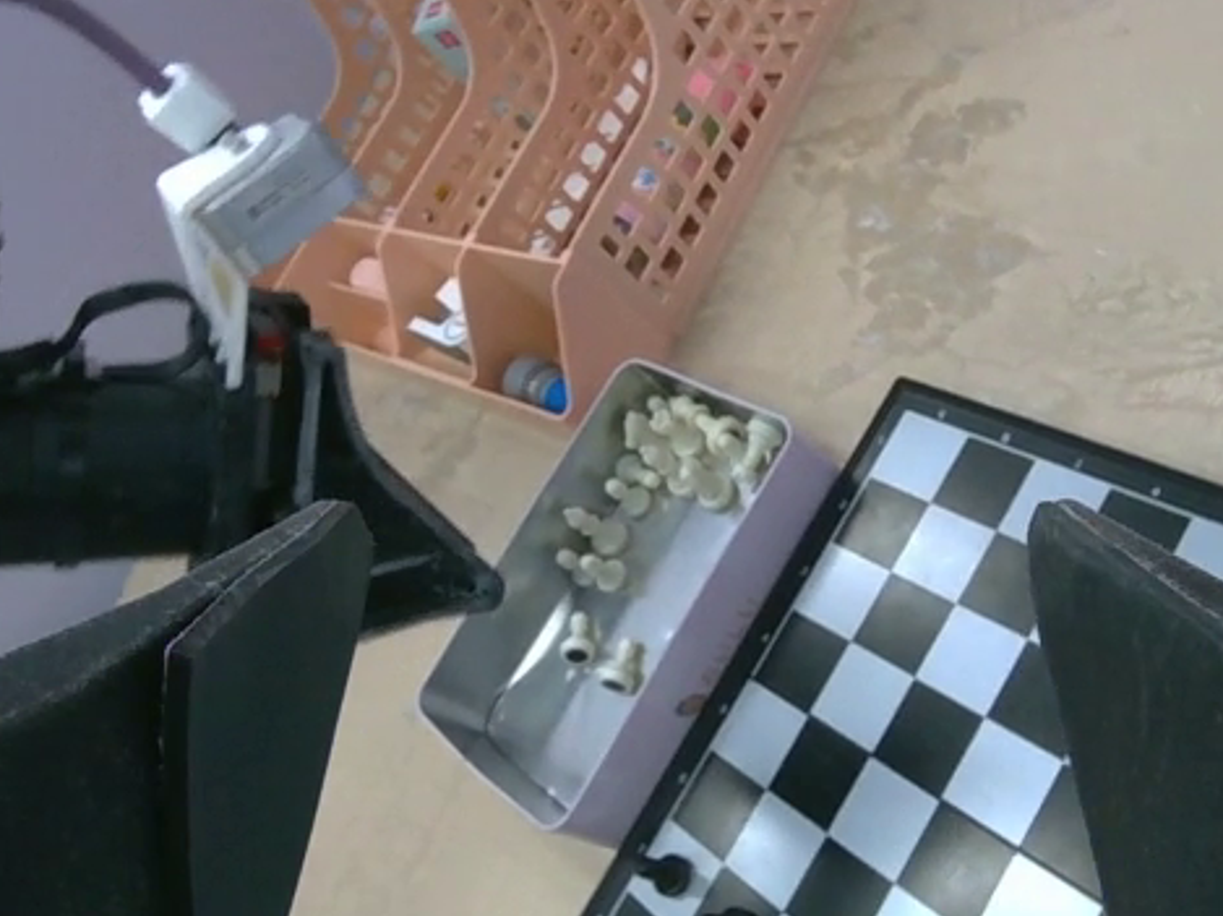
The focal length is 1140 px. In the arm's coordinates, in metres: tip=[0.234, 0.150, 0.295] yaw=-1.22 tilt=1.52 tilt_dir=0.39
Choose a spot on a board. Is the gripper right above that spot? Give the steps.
Board: at (867, 812)
Where the gripper would land: (1214, 904)
Gap right in the image ≈ -0.107 m
Gap up in the image ≈ 0.040 m
Image right, in the arm's axes = (cos(yaw), sin(yaw)) = (cos(-1.22), sin(-1.22)) = (0.344, -0.939)
Image up, in the arm's axes = (-sin(yaw), cos(yaw)) = (0.939, 0.344)
Move = gap right × image right + gap up × image up = -0.107 × (0.344, -0.939) + 0.040 × (0.939, 0.344) = (0.001, 0.114) m
New position = tip + move = (0.234, 0.150) + (0.001, 0.114) = (0.235, 0.264) m
Length of the move = √(0.001² + 0.114²) = 0.114 m
Lined up (within 0.02 m)? 0.114 ≥ 0.02, so no
